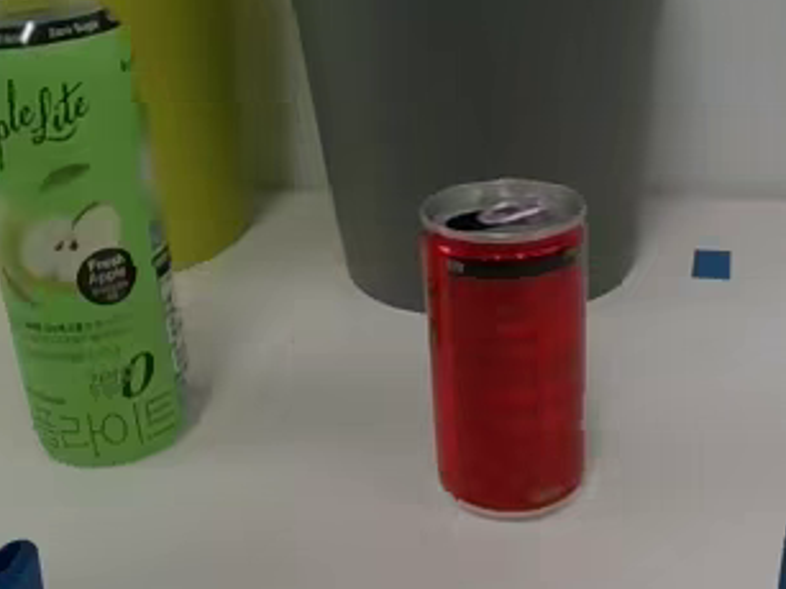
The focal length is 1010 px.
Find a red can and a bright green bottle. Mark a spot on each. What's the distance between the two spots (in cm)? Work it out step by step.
Red can: at (505, 352), depth ≈ 31.6 cm
Bright green bottle: at (67, 198), depth ≈ 34.6 cm
Gap in the image plane ≈ 15.6 cm
Depth gap = 34.6 - 31.6 = 3.0 cm
Distance = √(gap in the image plane² + depth gap²) = √(15.6² + 3.0²) = 15.9 cm
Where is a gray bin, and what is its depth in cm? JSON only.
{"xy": [477, 39], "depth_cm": 42.7}
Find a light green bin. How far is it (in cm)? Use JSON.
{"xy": [188, 11], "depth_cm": 52.5}
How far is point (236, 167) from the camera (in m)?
0.603
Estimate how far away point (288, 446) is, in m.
0.394
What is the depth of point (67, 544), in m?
0.346
